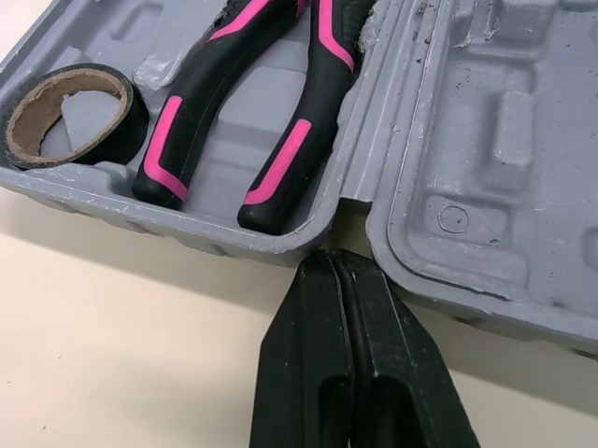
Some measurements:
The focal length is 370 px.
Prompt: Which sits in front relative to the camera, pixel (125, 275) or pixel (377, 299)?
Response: Pixel (377, 299).

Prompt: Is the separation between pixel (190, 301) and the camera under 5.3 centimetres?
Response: No.

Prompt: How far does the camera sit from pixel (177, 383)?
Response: 9 centimetres.

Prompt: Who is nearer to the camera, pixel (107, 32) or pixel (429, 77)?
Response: Pixel (429, 77).

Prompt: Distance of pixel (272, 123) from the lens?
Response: 11 centimetres.

